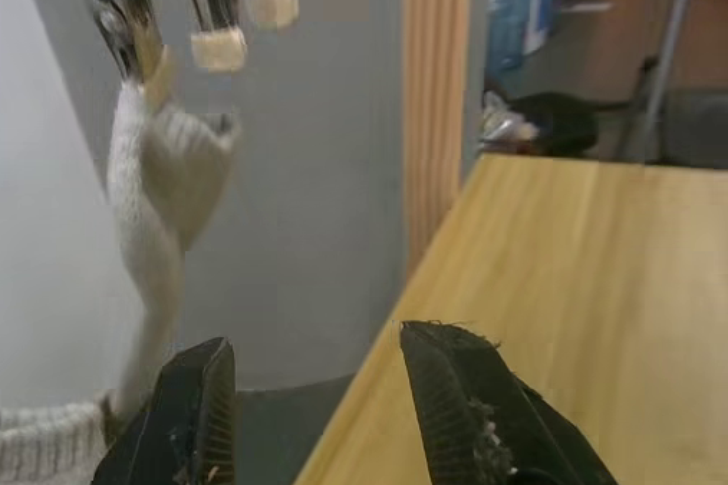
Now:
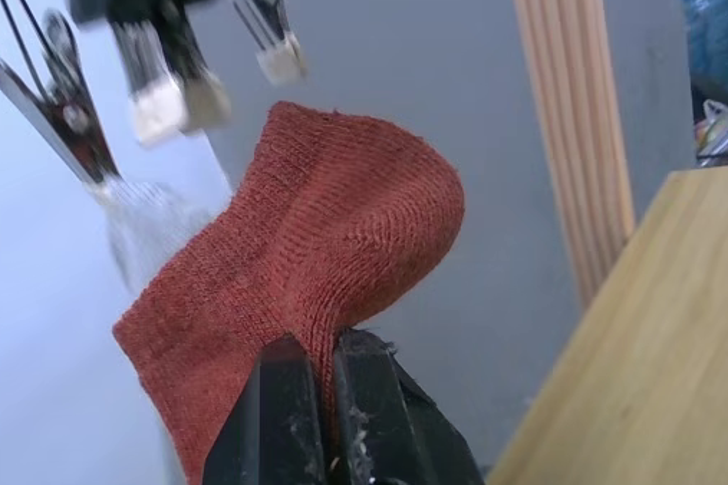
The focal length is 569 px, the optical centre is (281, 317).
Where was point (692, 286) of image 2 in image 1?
[498, 248]
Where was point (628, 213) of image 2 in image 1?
[455, 178]
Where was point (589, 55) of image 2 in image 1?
[455, 39]
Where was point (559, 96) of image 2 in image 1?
[423, 68]
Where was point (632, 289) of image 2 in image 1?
[455, 244]
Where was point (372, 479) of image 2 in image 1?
on the gripper
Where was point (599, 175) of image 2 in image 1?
[439, 144]
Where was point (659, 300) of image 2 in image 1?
[475, 256]
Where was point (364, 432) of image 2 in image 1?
on the gripper
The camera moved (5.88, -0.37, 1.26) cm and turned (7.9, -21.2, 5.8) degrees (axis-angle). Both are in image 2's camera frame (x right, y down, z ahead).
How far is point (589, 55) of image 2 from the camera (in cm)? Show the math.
In image 1: (455, 39)
Lens distortion: small
With the camera's turn undone = (455, 39) rotated by (-7.9, 21.2, -5.8) degrees = (674, 59)
Disparity in x = 674 - 589 = 85 px
Pixels from centre = 674 - 281 = 393 px
Depth = (focal length · move right - pixels from centre · move ahead) / disparity = (569 · 5.88 - 393 · 1.26) / 85 = (3345.72 - 495.18) / 85 = 2850.54 / 85 = 33.5 cm
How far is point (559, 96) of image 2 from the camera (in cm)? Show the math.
In image 1: (423, 68)
Lens distortion: small
With the camera's turn undone = (423, 68) rotated by (-7.9, 21.2, -5.8) degrees = (638, 98)
Disparity in x = 638 - 559 = 79 px
Pixels from centre = 638 - 281 = 357 px
Depth = (focal length · move right - pixels from centre · move ahead) / disparity = (569 · 5.88 - 357 · 1.26) / 79 = (3345.72 - 449.82) / 79 = 2895.9 / 79 = 36.7 cm
